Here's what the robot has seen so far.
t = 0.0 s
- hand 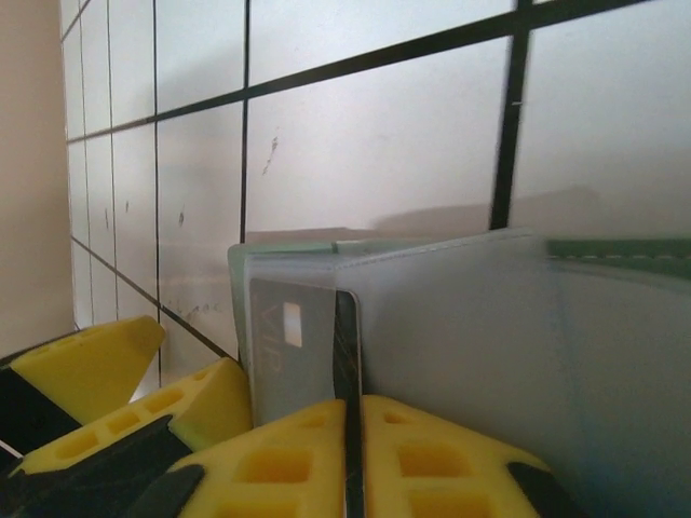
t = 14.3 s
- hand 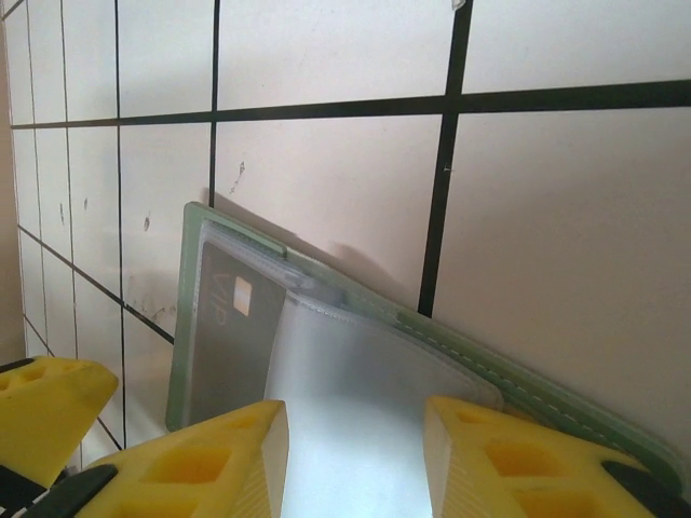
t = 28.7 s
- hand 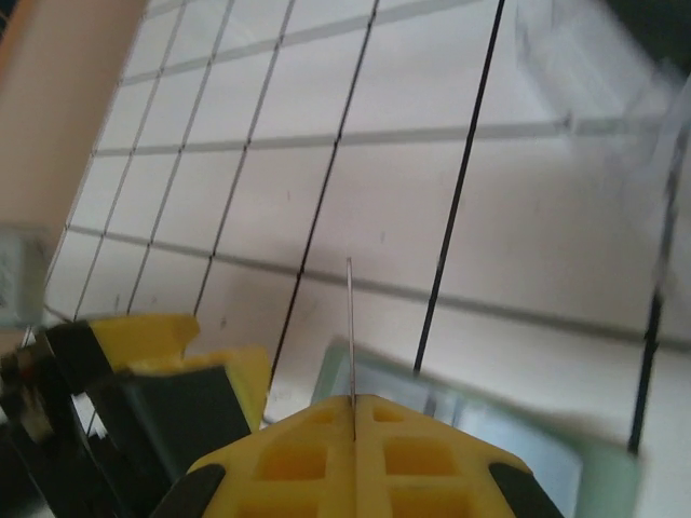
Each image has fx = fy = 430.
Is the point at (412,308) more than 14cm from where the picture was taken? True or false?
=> True.
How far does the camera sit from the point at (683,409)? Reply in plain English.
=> It's about 16.5cm away.
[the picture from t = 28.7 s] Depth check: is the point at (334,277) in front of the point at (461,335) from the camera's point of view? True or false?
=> False.
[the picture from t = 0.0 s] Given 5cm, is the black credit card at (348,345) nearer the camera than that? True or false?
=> False.
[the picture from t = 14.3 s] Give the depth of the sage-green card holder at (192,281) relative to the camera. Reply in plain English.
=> 16.4cm from the camera.
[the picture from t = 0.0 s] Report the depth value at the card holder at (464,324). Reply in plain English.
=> 8.4cm from the camera.
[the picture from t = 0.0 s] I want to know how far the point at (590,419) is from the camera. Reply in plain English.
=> About 6.7cm from the camera.
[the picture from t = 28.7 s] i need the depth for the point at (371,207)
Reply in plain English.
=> It's roughly 27.6cm from the lens.
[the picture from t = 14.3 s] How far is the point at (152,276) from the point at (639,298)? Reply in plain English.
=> I get 20.0cm.
